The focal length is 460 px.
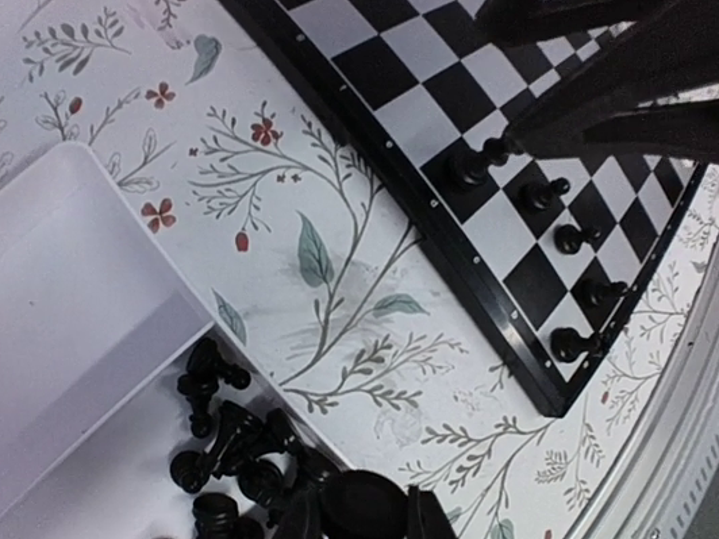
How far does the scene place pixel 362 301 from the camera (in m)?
0.196

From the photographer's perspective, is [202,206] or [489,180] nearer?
[202,206]

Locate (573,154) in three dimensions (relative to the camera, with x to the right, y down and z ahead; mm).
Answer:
(54, -29, 105)

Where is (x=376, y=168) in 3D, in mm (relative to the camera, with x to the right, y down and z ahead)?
(7, -43, 191)

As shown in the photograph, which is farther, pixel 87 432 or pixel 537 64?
pixel 537 64

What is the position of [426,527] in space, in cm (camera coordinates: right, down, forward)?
(1.2, 4.7, 7.5)

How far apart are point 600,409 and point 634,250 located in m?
0.097

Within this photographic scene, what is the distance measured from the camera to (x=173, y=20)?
184mm

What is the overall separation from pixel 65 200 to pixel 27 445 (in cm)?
9.8

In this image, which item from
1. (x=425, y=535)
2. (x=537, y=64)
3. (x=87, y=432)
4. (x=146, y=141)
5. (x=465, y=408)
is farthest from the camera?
(x=537, y=64)

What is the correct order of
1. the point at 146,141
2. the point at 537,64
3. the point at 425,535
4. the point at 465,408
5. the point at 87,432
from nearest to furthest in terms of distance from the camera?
the point at 425,535
the point at 87,432
the point at 146,141
the point at 465,408
the point at 537,64

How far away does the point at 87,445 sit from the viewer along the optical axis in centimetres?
14.6

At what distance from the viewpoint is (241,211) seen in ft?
0.603

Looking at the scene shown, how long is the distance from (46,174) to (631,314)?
0.312 m

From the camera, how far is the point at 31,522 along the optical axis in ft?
0.431

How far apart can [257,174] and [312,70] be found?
0.168 ft

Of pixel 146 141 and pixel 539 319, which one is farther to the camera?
pixel 539 319

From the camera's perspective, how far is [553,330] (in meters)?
0.210

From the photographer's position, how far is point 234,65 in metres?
0.191

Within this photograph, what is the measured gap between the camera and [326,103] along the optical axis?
18.6 centimetres

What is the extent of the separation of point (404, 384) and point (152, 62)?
0.183 meters

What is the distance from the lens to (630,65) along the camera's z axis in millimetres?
74

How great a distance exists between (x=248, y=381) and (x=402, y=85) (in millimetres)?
145
